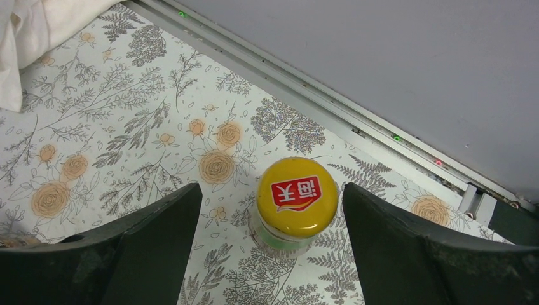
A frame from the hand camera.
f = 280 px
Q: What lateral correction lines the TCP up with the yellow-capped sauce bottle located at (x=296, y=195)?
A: Right by 1.0 cm
